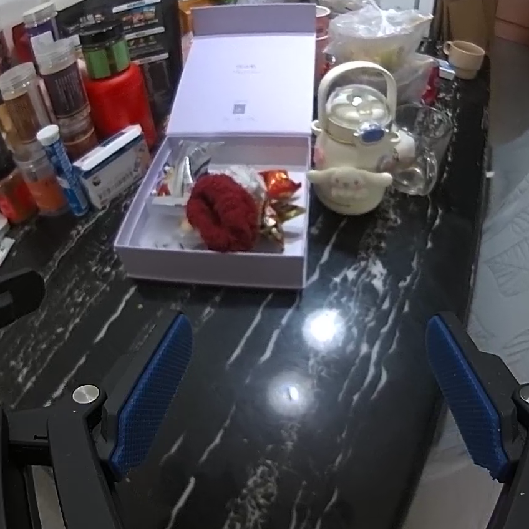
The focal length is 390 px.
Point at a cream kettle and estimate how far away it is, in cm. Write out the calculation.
Position in the image: (350, 177)
Edge pixels: (315, 134), (400, 142)
Size in the image = √((400 − 315)² + (142 − 134)²) = 85 px
True size ≈ 10.2 cm
Depth = focal length × true size / size in the image = 390 × 10.2 / 85 = 46.8 cm
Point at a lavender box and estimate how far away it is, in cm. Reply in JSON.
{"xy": [246, 87], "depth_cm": 57.9}
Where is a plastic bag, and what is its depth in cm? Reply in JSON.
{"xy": [367, 33], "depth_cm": 57.2}
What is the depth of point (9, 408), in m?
0.294
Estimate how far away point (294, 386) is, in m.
0.352
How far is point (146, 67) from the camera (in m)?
0.596
